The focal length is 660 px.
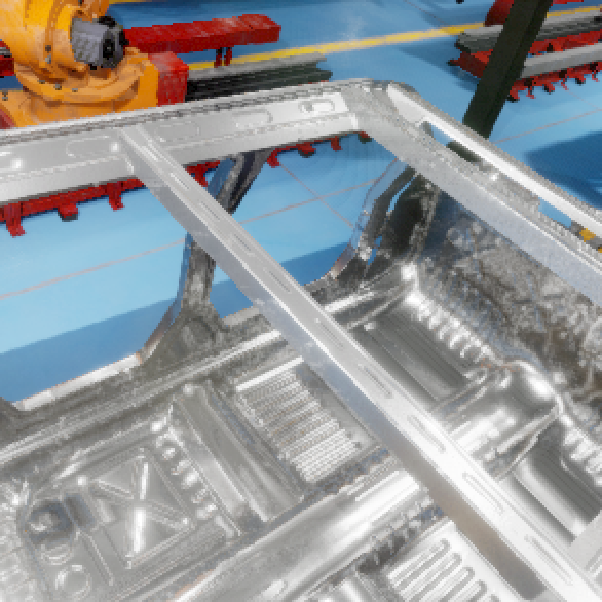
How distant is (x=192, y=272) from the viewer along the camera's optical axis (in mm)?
2315

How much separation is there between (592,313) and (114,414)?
6.25ft

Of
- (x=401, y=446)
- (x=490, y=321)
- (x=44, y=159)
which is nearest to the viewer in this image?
(x=401, y=446)

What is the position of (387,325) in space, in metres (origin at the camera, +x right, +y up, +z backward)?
(0.42, -0.11, -3.35)

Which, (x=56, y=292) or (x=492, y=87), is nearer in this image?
(x=56, y=292)

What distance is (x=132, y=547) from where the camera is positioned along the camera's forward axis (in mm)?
2301

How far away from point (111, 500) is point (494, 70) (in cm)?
416

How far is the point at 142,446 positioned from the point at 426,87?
16.7ft

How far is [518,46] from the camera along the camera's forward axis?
15.7 ft

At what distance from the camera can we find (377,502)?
251 cm

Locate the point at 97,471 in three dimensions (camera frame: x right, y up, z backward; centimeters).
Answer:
(-77, -63, -247)

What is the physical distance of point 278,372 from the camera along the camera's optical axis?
3.00 m

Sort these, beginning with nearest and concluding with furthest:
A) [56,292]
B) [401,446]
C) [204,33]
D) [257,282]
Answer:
[401,446]
[257,282]
[56,292]
[204,33]

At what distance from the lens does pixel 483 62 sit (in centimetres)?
670

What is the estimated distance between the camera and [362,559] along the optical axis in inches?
93.9

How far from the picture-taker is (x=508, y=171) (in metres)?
1.71

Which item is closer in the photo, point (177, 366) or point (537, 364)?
point (177, 366)

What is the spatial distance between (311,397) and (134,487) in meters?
0.87

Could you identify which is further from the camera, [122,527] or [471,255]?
[471,255]

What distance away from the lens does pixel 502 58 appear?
4.90m

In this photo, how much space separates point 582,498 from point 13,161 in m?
2.59

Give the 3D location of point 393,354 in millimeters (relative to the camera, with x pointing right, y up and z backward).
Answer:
(434, -249, -3244)

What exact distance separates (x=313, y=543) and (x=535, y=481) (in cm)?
110
